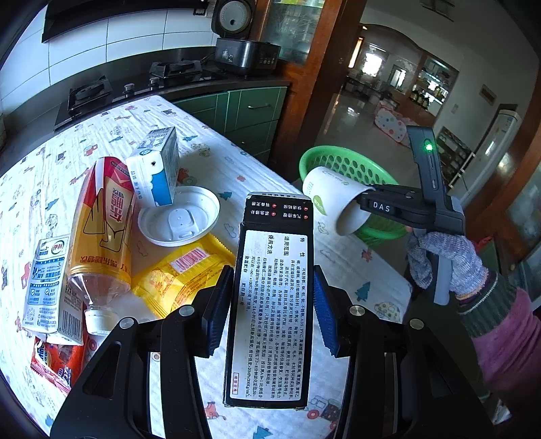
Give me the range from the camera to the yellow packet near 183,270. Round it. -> Approximately 6 inches.
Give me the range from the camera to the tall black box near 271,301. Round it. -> Approximately 4 inches.
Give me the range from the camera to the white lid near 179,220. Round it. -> Approximately 9 inches.
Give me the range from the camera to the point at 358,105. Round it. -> Approximately 157 inches.
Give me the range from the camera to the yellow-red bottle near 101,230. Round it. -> Approximately 5 inches.
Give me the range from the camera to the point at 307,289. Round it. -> Approximately 4 inches.
